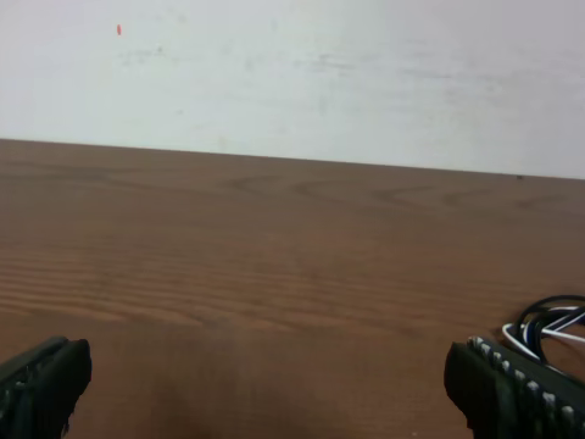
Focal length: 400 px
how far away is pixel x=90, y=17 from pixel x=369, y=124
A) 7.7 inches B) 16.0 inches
B
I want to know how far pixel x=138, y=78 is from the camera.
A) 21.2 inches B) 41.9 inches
A
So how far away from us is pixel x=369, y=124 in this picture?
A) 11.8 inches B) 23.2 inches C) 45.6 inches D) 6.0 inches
B
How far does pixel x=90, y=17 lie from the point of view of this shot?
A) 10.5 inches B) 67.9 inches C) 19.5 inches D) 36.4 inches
C
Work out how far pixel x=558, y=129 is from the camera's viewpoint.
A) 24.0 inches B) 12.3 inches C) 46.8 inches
A
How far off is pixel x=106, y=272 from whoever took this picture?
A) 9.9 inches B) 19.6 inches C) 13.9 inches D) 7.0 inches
C
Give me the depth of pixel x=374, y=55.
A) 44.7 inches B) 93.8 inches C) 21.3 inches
C
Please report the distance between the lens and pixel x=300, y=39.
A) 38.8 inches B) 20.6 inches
B
